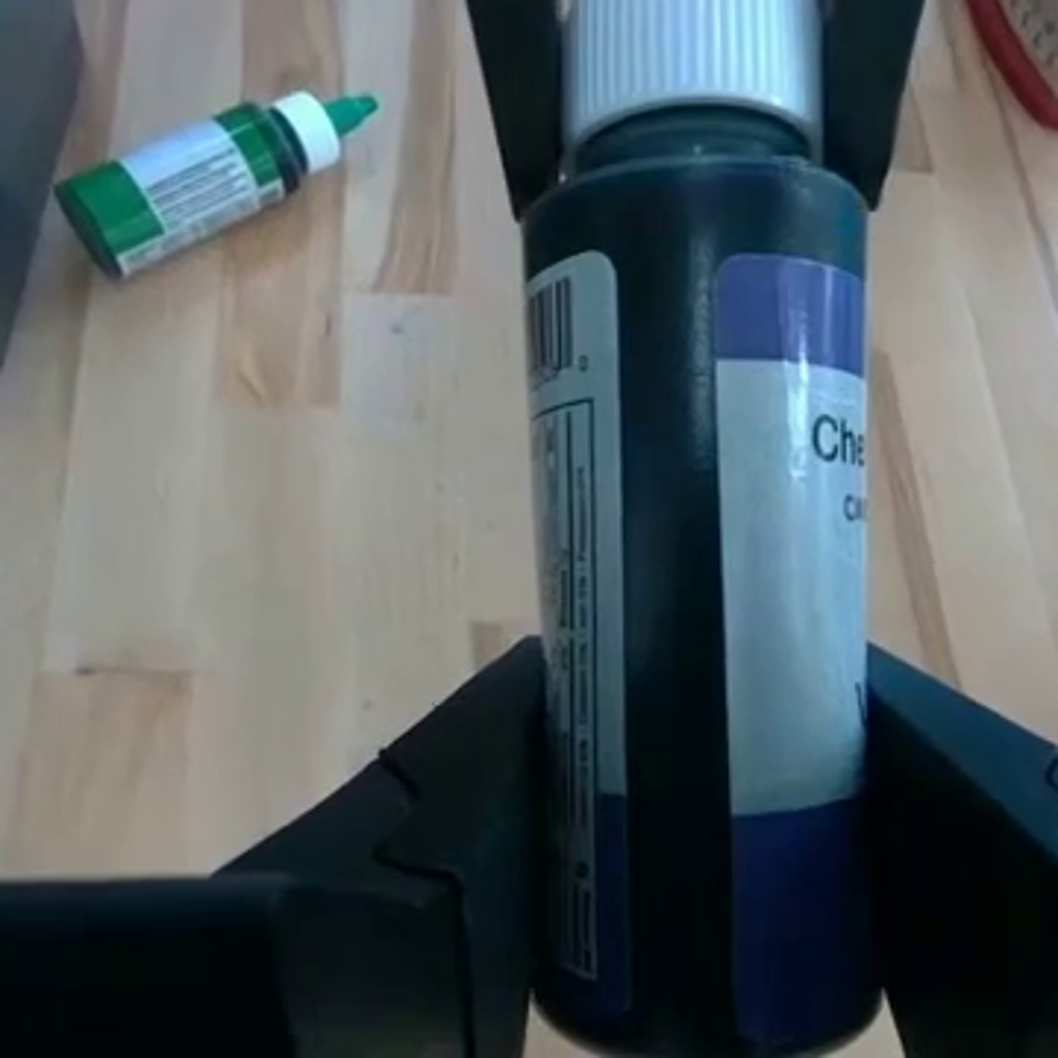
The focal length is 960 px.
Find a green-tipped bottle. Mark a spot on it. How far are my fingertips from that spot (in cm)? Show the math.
Where the fingertips would meet: pixel (709, 683), depth: about 10.9 cm
Green-tipped bottle: pixel (148, 204), depth: about 32.4 cm
Forward = object depth - fingertip depth = 32.4 - 10.9 = 21.5 cm
Right of the fingertips: about -16.9 cm
Down from the fingertips: about -12.6 cm
Total distance = sqrt(forward^2 + right^2 + down^2) = sqrt(21.5^2 + (-16.9)^2 + (-12.6)^2) = 30.1 cm
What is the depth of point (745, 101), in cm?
8.5
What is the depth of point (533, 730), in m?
0.08
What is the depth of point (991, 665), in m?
0.35
